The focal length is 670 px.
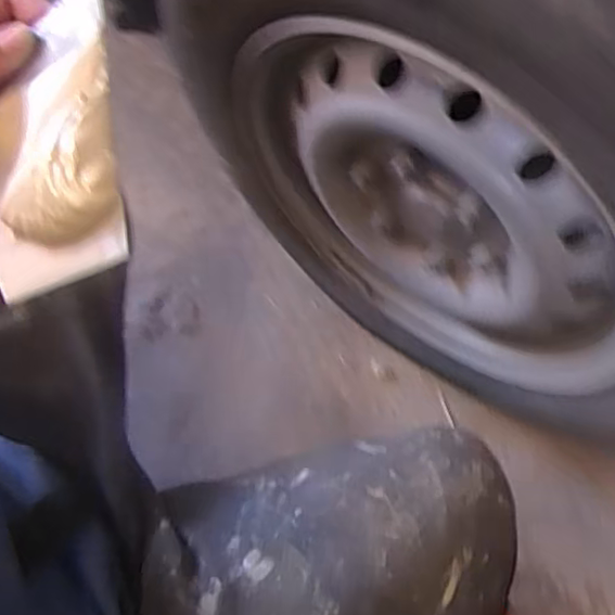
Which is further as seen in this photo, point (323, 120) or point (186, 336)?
point (186, 336)

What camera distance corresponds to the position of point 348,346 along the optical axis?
3.092 feet

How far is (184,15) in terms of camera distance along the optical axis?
0.61 metres

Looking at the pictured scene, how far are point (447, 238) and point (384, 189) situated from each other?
0.08 metres

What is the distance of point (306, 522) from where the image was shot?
549mm

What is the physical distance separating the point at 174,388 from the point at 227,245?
0.704 ft

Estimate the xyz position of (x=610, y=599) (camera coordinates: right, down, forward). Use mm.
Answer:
(382, 368, 863)

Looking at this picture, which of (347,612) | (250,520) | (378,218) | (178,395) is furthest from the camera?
(178,395)

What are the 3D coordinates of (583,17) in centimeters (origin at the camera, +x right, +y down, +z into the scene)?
(13.9, -14.7, 33.6)

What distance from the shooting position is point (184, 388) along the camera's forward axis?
2.987 feet

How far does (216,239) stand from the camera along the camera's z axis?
3.159 feet

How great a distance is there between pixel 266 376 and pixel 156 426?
15.9cm

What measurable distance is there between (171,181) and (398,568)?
2.255ft

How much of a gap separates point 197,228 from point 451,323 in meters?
0.41

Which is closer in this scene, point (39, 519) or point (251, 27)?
point (39, 519)

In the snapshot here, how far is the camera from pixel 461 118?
495 millimetres

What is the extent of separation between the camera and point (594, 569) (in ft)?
2.90

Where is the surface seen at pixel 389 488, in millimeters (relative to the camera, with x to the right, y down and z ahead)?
(68, 149, 559)

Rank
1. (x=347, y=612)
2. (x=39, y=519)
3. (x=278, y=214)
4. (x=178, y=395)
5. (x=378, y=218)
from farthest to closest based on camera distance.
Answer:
(x=178, y=395)
(x=278, y=214)
(x=378, y=218)
(x=347, y=612)
(x=39, y=519)

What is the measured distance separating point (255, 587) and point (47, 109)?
38.0 cm

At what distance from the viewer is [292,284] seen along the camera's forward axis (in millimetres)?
955

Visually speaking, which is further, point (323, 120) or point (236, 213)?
point (236, 213)

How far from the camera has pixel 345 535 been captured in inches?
21.07
